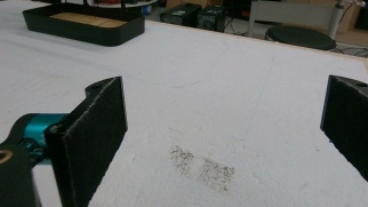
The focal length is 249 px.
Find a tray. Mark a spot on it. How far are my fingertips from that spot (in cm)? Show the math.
Where the fingertips would meet: pixel (216, 94), depth ≈ 11.2 cm
Tray: pixel (84, 29), depth ≈ 38.2 cm
Ahead = object depth − fingertip depth = 38.2 − 11.2 = 27.0 cm
Right of the fingertips ≈ -18.4 cm
Down from the fingertips ≈ -8.5 cm
Distance = √(ahead² + right² + down²) = √(27.0² + (-18.4)² + (-8.5)²) = 33.8 cm
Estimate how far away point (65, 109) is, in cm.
23.7
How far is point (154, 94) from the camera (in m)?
0.268
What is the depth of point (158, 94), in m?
0.269
